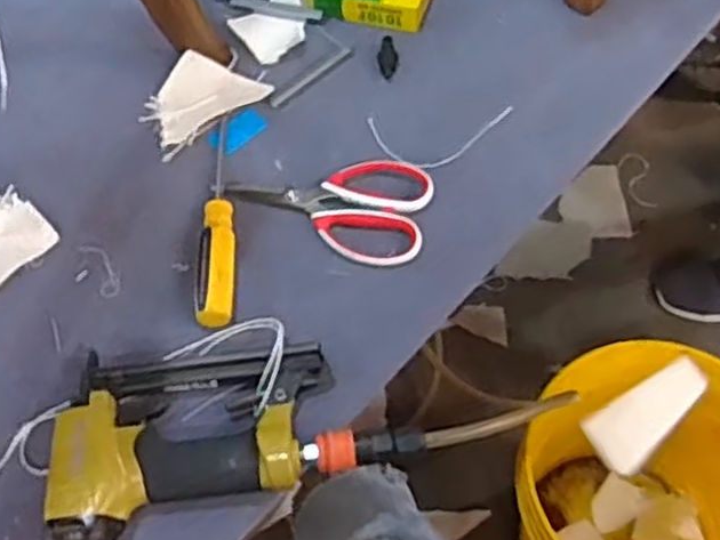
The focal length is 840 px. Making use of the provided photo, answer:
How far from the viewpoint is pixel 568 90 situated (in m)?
0.792

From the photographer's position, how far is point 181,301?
27.00 inches

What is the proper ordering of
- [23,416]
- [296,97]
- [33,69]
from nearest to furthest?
[23,416] < [296,97] < [33,69]

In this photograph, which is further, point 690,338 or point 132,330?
point 690,338

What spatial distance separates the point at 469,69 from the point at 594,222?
2.910ft

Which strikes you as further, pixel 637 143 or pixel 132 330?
pixel 637 143

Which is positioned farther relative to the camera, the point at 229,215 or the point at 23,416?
the point at 229,215

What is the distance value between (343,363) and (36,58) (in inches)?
21.29

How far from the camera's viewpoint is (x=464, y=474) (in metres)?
1.354

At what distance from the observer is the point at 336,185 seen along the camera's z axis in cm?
73.4

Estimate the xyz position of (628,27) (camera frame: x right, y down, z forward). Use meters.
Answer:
(0.266, -0.241, 0.828)

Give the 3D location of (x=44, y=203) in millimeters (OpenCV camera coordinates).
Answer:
(-280, -59, 739)

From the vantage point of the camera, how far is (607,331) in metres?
1.539

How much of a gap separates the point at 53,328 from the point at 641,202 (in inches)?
49.85

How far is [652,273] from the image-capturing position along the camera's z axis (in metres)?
1.563

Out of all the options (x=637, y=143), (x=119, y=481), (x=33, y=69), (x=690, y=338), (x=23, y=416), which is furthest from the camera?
(x=637, y=143)

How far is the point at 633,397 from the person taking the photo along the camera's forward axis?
0.952 m

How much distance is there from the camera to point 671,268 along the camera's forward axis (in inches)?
61.58

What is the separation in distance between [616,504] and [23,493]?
0.980 metres

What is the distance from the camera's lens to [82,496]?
1.874ft

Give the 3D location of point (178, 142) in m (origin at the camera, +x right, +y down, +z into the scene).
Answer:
(-0.169, -0.120, 0.774)

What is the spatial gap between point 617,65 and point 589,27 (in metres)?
0.057

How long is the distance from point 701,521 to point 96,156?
97.8cm
